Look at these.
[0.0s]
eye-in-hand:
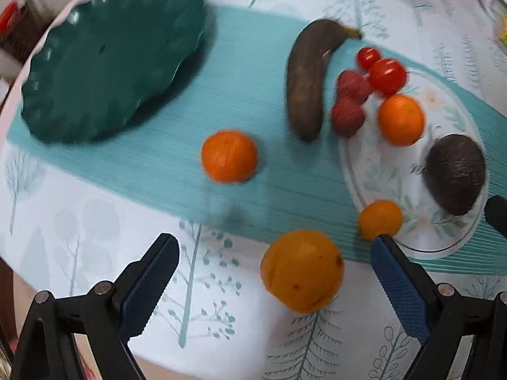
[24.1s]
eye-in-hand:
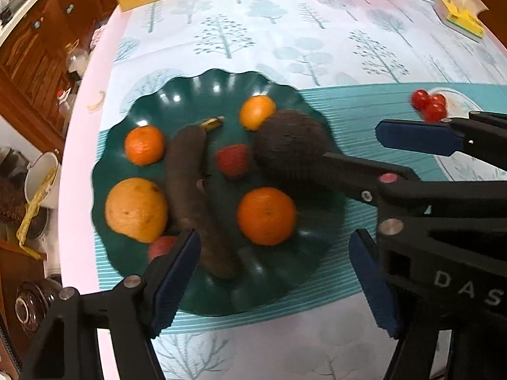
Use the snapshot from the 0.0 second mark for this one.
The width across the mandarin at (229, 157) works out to 3.9 cm.
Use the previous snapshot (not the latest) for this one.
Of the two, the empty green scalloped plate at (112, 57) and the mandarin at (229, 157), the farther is the empty green scalloped plate.
